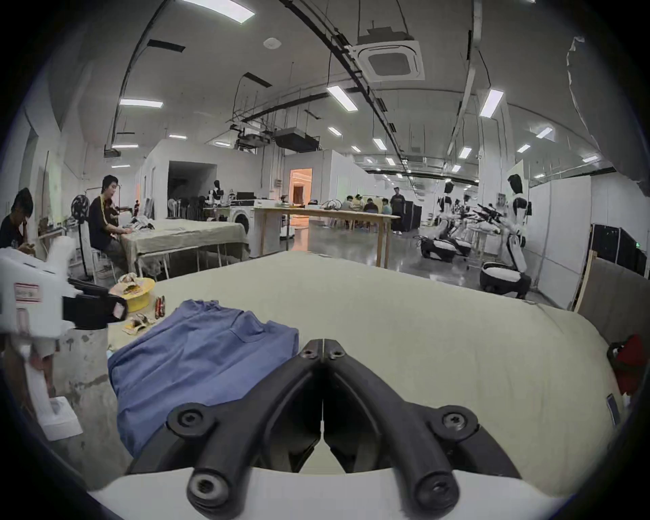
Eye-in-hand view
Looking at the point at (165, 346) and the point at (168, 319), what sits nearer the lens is the point at (165, 346).
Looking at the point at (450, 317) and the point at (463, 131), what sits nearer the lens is the point at (450, 317).
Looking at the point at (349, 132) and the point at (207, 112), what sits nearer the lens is the point at (207, 112).
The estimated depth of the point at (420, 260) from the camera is 3.38 m.
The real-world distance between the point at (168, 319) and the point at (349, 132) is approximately 9.21 m.
